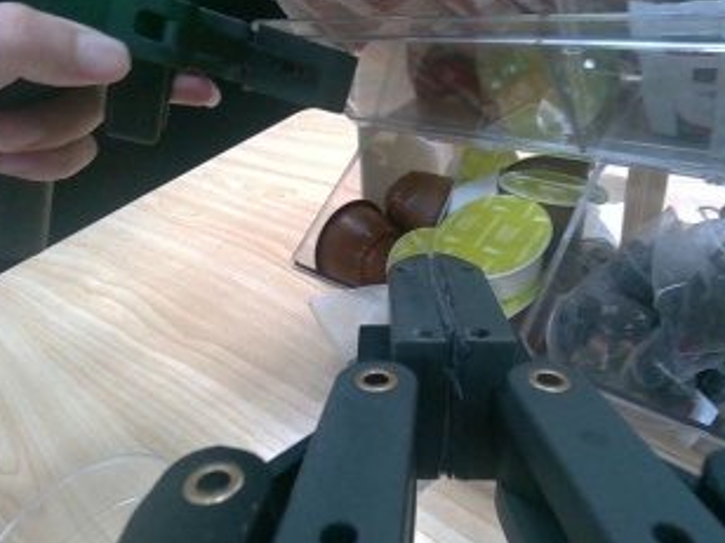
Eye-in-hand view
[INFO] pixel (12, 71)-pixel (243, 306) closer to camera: pixel (12, 71)
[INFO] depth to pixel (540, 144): 21.5 cm
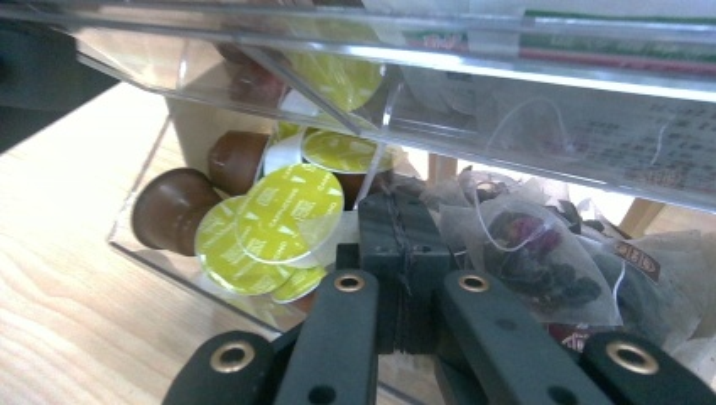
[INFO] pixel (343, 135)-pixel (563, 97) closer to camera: pixel (563, 97)
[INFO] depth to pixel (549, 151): 10.7 cm
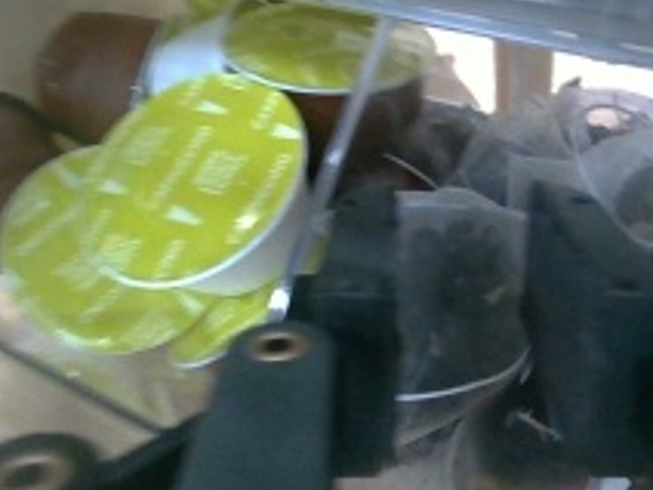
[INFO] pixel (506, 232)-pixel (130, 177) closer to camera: pixel (506, 232)
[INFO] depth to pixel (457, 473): 12.8 cm
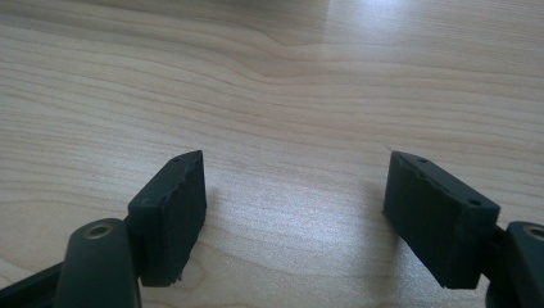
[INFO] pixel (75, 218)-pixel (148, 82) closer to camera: pixel (75, 218)
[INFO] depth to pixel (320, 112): 12.9 cm
